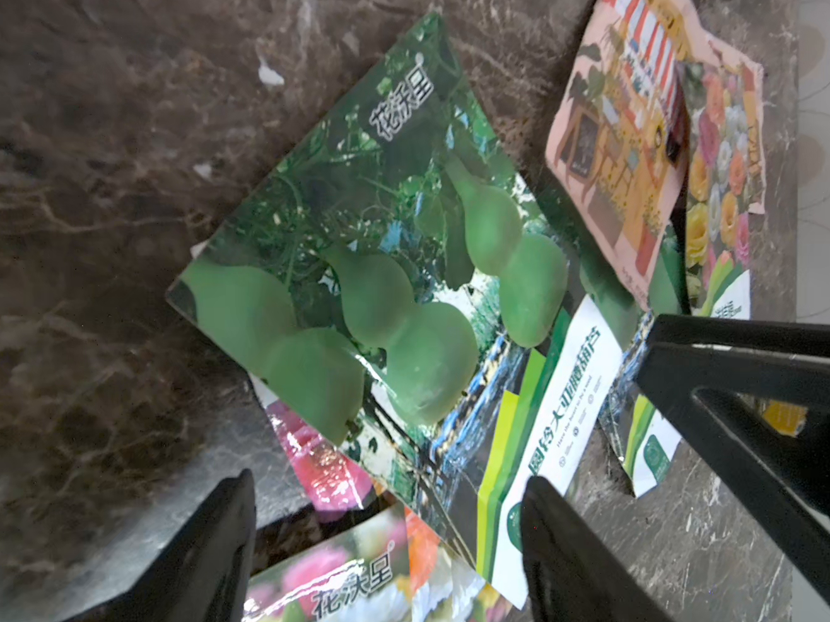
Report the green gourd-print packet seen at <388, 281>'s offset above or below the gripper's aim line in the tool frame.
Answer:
Up: 0.022 meters
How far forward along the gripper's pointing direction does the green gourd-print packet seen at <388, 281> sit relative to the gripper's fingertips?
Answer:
0.054 meters
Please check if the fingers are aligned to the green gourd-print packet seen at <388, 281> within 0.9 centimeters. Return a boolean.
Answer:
False
